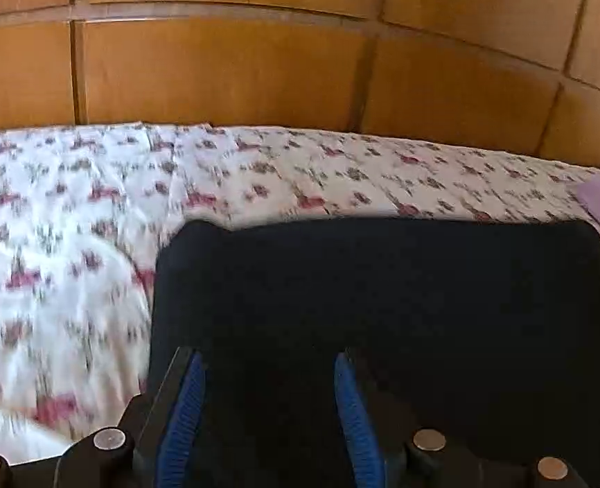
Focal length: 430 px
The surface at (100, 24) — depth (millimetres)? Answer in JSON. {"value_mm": 435}
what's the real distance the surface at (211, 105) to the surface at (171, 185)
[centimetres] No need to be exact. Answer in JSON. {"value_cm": 20}
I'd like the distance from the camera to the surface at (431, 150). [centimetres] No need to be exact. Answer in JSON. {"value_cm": 57}
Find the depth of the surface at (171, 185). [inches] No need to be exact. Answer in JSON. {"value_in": 15}
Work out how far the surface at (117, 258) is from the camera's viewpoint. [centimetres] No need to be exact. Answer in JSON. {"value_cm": 29}
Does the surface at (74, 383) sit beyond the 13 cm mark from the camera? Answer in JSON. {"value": true}
